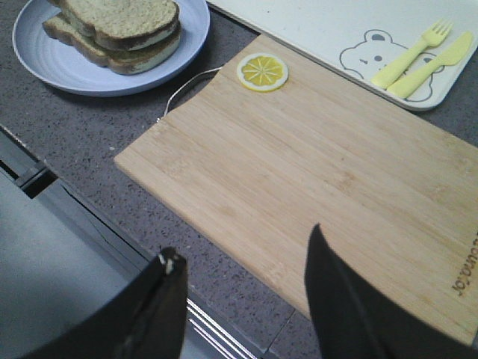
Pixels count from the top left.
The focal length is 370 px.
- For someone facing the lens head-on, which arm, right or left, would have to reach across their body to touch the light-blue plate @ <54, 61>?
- Left
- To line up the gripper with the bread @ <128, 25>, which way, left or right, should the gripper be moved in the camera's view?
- Left
